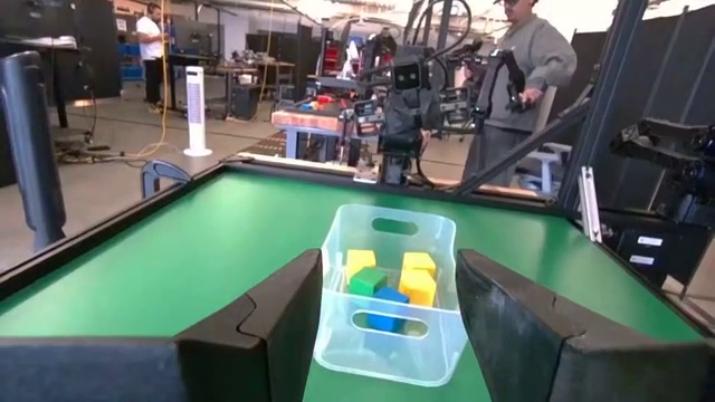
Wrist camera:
Query: Depth estimate for the yellow cube at (416, 260), please.
Result: About 427 mm.
Query: Relative to the hand, does the yellow block at (418, 285) fall on the left or right?
Result: I'm going with right.
Query: Relative to the hand, does the yellow cube at (416, 260) fall on the left or right?
Result: From what I can see, right.
Query: Could you tell me the side and height adjustment to line the gripper up with the small green block at (369, 279)?
Result: I'd say 1 mm to the left and 145 mm down.
Query: The yellow block at (418, 285) — how far ahead of the fingertips along the approach axis?
Result: I'd say 229 mm.
Query: how far in front of the tool tip is the small green block at (369, 279), along the approach
Result: Close to 228 mm.
Query: In the end effector's frame, where vertically is the yellow block at (418, 285) compared with the gripper's line of pointing?
Result: Estimate: 152 mm down.
